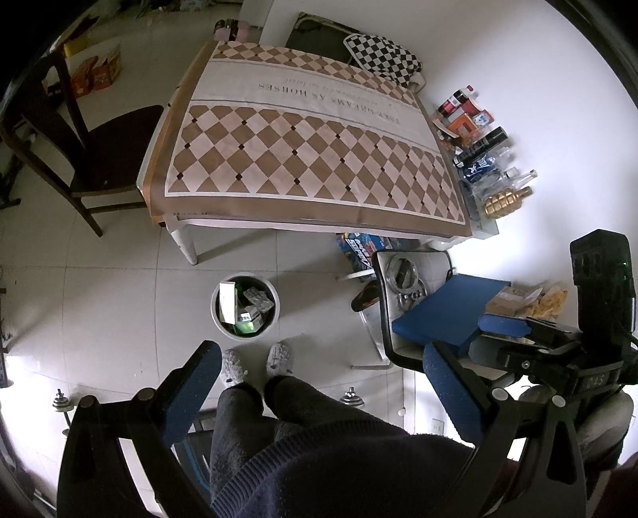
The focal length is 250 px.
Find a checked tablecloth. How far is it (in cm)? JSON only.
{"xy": [311, 159], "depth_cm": 51.5}
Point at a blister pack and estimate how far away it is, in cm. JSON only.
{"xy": [259, 297], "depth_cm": 89.3}
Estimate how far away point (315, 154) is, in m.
0.523
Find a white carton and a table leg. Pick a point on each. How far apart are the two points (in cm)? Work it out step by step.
White carton: at (227, 300), depth: about 79.9 cm
Table leg: at (187, 247), depth: about 77.3 cm
Offset across the image: about 23.8 cm
Depth offset = 79.9 - 77.3 = 2.6 cm
Total distance = sqrt(offset across the image^2 + depth offset^2) = sqrt(23.8^2 + 2.6^2) = 23.9 cm
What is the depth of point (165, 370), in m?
0.870
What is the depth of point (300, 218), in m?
0.509
